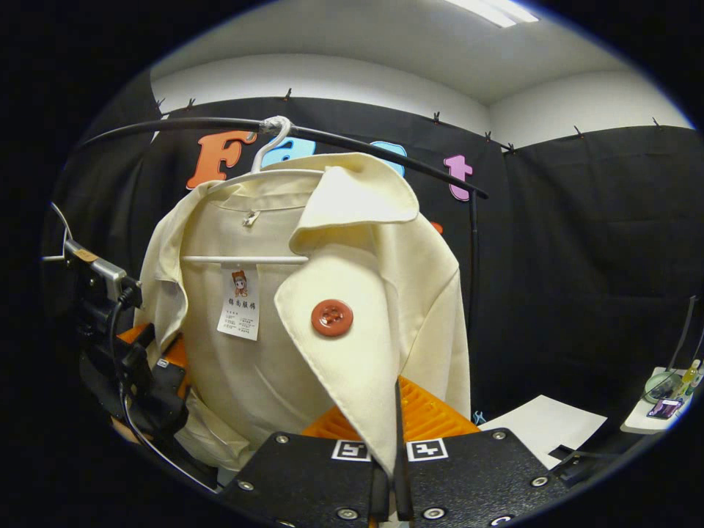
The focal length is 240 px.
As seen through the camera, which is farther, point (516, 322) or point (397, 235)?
point (516, 322)

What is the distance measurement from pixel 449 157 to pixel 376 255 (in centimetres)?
121.9

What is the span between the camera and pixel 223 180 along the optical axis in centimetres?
79.3

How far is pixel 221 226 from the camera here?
249 mm

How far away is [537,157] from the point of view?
3.235 ft

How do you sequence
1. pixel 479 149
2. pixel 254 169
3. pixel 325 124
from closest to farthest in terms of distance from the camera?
pixel 254 169 < pixel 325 124 < pixel 479 149

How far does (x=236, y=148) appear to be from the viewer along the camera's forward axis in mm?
792

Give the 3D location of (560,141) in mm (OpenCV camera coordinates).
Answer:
(1234, -896, 802)

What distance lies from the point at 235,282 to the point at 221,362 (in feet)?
0.385

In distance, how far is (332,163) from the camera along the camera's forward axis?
8.72 inches

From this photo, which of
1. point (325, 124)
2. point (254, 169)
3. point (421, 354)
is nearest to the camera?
point (421, 354)

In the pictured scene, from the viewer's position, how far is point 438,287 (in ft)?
0.630

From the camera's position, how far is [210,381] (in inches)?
8.92

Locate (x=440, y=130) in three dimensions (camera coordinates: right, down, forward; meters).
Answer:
(0.467, -0.871, 1.065)

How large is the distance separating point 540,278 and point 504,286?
0.754 feet

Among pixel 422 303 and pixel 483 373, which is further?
pixel 483 373

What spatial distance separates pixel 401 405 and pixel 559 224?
1346 mm

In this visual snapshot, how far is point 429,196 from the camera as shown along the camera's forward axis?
101.0cm

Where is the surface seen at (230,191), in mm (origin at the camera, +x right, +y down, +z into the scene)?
(-154, -101, 252)

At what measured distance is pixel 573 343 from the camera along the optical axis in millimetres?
664

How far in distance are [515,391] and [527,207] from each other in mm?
1237

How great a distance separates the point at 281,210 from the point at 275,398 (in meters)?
0.243

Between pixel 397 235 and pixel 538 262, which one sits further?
pixel 538 262
